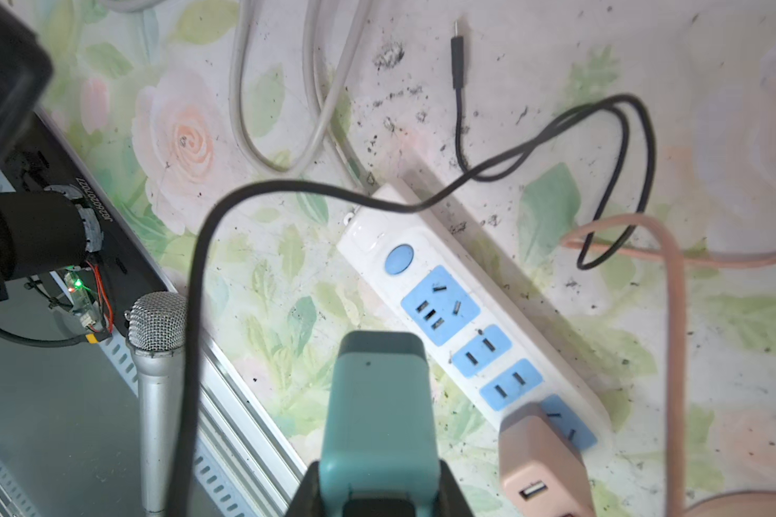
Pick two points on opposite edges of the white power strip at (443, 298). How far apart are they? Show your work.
True span ~ 17.7 cm
Edge pixels: (361, 208), (584, 454)
Span in pixels = sqrt((584 - 361)**2 + (454 - 208)**2) = 332 px
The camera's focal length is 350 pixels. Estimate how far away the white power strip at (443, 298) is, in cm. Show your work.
Distance = focal length * true span / span in pixels = 350 * 17.7 / 332 = 18.7 cm
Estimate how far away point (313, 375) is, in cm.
27.9
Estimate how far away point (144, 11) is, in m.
0.25
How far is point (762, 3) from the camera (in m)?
0.15
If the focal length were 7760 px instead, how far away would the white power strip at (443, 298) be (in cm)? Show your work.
Distance = focal length * true span / span in pixels = 7760 * 17.7 / 332 = 413.7 cm
